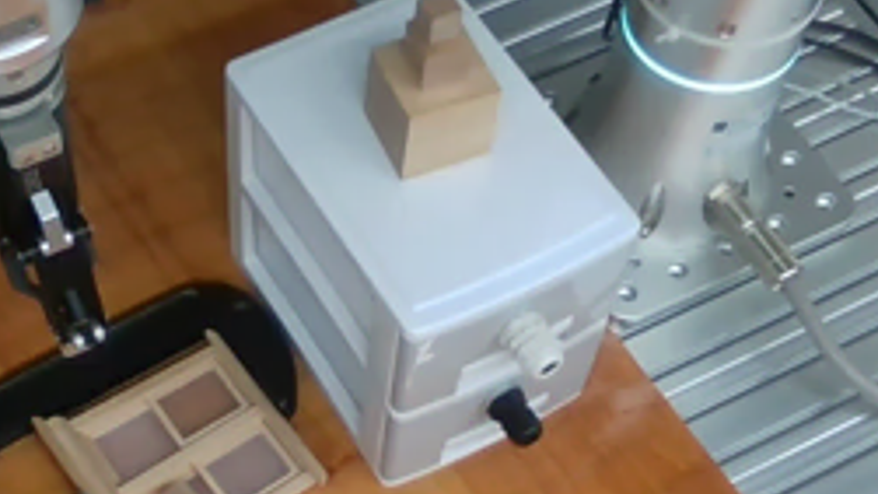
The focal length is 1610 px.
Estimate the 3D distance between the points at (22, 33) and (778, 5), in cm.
52.4
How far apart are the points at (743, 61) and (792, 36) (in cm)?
3.6
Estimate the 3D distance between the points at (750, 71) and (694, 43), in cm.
4.7
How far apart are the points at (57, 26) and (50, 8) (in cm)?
1.4
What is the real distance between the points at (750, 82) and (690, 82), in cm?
3.9
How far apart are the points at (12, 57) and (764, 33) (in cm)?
53.2
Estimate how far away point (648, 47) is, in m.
1.08
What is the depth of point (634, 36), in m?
1.09
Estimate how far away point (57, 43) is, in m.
0.76
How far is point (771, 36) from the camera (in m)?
1.04
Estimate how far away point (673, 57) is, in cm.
107.4
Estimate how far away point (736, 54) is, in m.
1.05
